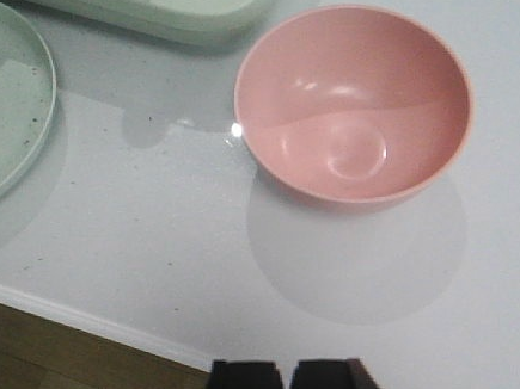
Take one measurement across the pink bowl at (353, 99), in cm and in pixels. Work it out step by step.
Actual size ~ 13.6 cm
Edge pixels: (234, 104), (470, 104)
Size in pixels = 470 - 234 = 236 px
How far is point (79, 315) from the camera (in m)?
0.346
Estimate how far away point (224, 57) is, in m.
0.418
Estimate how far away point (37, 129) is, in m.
0.386
